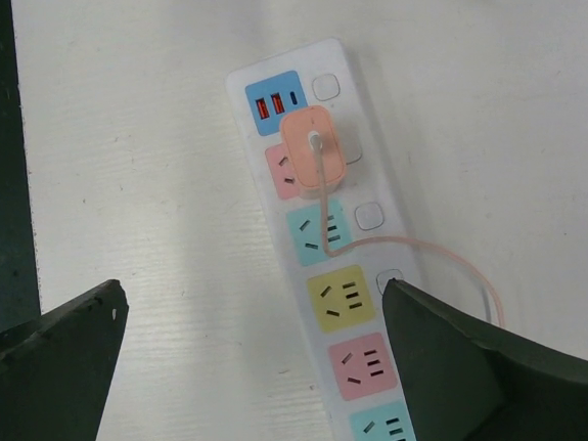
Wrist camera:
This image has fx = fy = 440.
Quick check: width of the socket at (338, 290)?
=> 3.3 cm
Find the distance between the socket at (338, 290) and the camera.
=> 26.0 cm
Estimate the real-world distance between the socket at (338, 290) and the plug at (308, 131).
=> 9.5 cm
